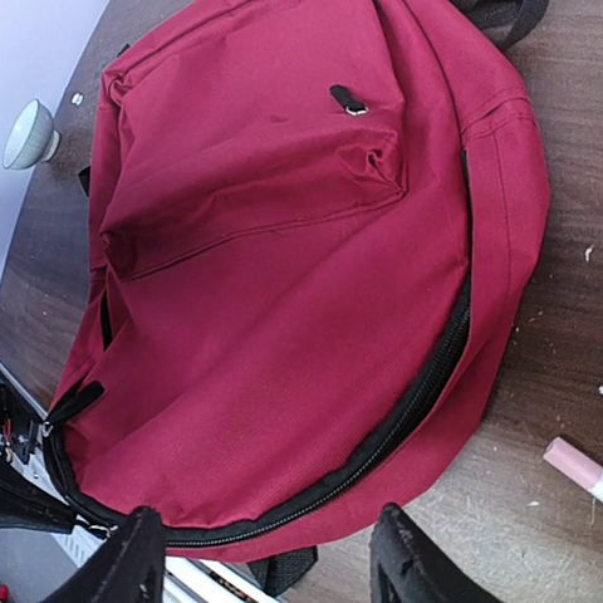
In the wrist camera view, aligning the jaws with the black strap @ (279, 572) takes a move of 0.01 m to the right and 0.16 m down.
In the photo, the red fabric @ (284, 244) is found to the right of the gripper.
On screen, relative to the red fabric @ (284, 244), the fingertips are lower.
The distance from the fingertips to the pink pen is 0.16 m.
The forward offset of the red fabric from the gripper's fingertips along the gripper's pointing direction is 0.15 m.
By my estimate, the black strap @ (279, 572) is 0.23 m from the camera.
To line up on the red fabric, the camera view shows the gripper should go up.
